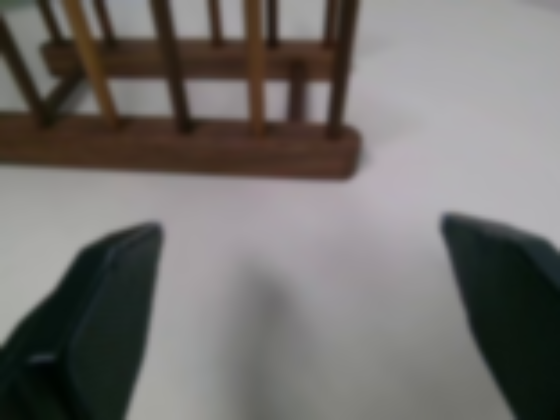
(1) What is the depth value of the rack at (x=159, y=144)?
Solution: Roughly 19.5 cm
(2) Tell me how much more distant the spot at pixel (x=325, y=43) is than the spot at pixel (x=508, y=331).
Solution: Roughly 18.7 cm
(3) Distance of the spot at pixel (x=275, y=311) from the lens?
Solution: Roughly 14.9 cm
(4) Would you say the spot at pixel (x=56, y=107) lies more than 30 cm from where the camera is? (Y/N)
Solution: N
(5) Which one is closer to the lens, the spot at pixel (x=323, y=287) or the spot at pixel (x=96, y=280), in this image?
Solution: The spot at pixel (x=96, y=280)
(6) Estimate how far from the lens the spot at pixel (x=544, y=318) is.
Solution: Roughly 6.6 cm
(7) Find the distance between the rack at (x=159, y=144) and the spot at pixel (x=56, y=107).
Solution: Roughly 8.6 cm
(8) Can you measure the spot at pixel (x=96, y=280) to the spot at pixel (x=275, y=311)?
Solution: Roughly 9.2 cm
